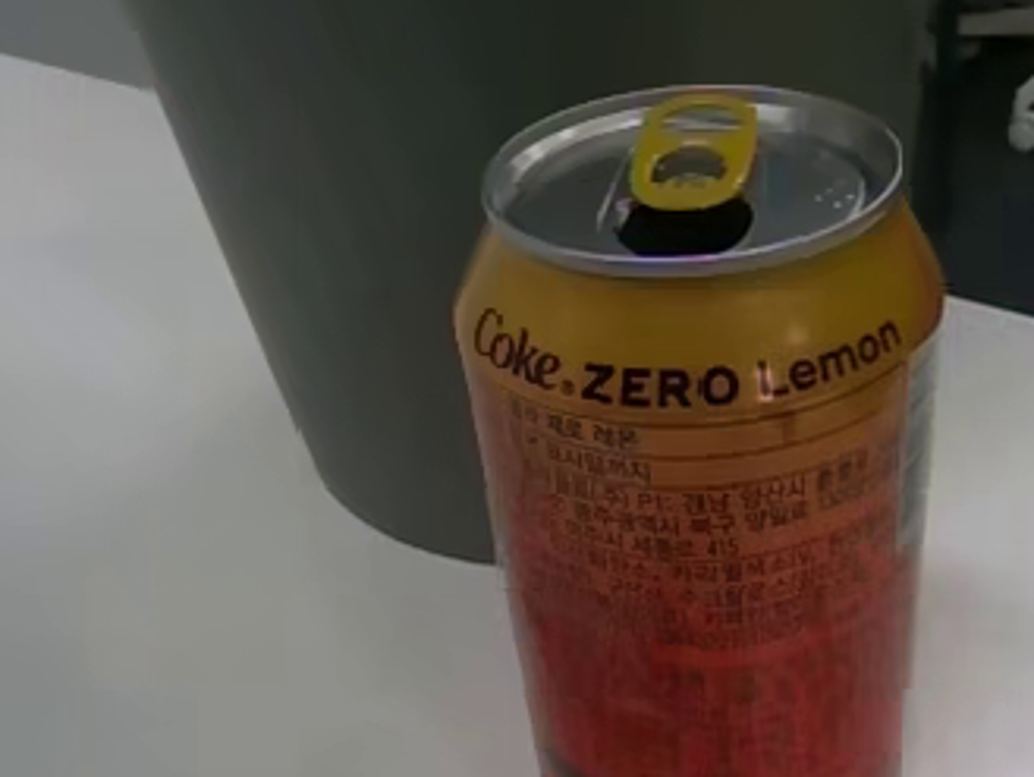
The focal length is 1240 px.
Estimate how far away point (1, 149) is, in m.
0.531
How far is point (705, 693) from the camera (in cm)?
17.3
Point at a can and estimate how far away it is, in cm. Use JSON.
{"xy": [705, 394], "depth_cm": 14.6}
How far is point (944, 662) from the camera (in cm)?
25.5
